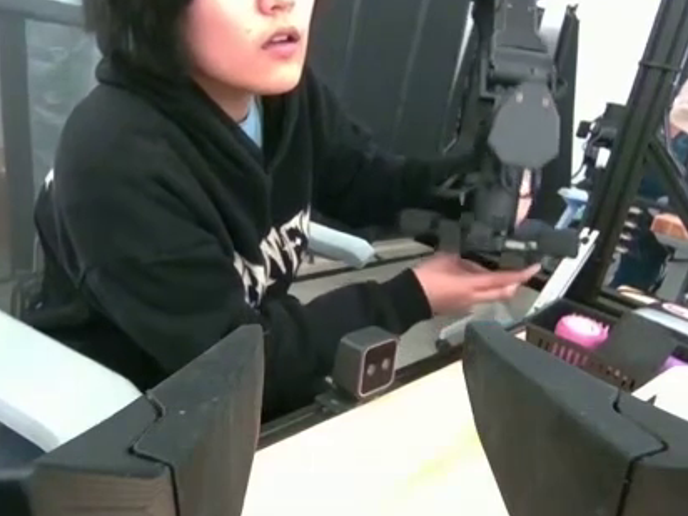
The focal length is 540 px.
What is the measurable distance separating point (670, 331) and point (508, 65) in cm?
31.0

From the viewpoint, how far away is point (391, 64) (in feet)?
8.933

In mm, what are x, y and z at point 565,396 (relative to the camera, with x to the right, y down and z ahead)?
(30, 19, 74)

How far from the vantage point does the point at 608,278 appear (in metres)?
0.746

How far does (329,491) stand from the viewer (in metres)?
0.340

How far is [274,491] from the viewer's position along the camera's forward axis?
1.086ft

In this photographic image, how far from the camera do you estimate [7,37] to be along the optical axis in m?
0.645

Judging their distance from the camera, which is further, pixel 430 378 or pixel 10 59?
pixel 10 59

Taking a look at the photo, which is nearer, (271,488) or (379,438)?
(271,488)

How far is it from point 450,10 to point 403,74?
1.280ft

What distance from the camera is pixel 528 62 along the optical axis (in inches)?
17.84

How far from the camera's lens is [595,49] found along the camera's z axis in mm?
3232

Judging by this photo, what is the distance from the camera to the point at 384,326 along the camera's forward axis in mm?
483

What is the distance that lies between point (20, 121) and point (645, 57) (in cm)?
76.3

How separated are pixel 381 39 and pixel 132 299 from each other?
8.188 feet

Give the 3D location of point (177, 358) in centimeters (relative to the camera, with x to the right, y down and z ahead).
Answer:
(-13.3, 8.0, 42.7)

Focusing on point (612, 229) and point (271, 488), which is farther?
point (612, 229)

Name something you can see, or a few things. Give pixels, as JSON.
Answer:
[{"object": "seated person", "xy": [227, 182]}]
